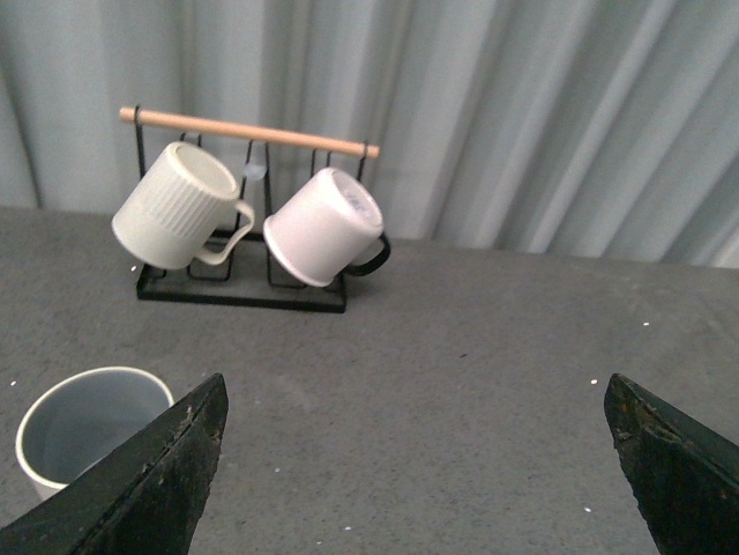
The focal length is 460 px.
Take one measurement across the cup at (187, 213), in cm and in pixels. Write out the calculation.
Actual size ~ 11.8 cm
Opposite edges: (149, 264), (224, 166)
Size in the image = sqrt((224 - 149)**2 + (264 - 166)**2) = 123 px
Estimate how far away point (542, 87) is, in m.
0.586
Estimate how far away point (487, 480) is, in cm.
40.1
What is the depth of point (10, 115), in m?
0.500
